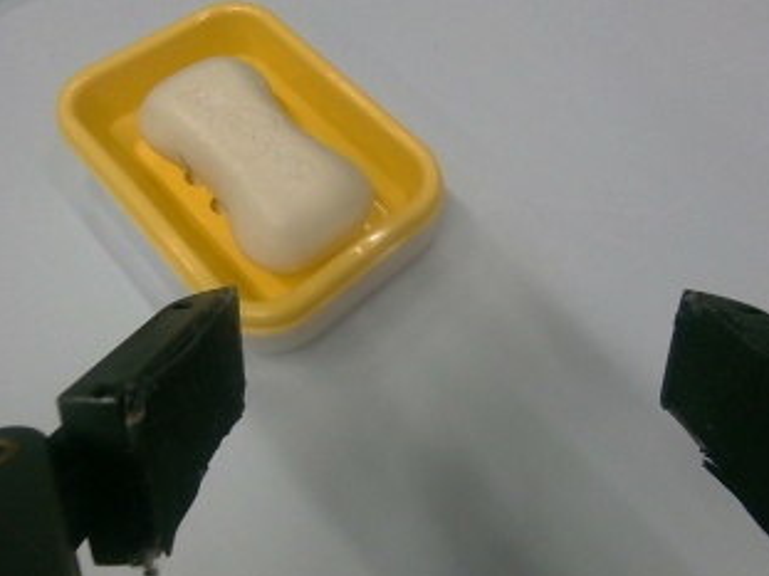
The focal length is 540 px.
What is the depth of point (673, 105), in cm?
26.2
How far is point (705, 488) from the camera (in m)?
0.19
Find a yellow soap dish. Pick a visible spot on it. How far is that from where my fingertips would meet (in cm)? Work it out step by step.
Where the fingertips would meet: at (442, 325), depth ≈ 11.2 cm
Yellow soap dish: at (293, 302), depth ≈ 16.5 cm
Forward = object depth - fingertip depth = 16.5 - 11.2 = 5.3 cm
Right of the fingertips ≈ -4.2 cm
Down from the fingertips ≈ -0.4 cm
Total distance = sqrt(forward^2 + right^2 + down^2) = sqrt(5.3^2 + (-4.2)^2 + (-0.4)^2) = 6.8 cm
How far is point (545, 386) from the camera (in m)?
0.20
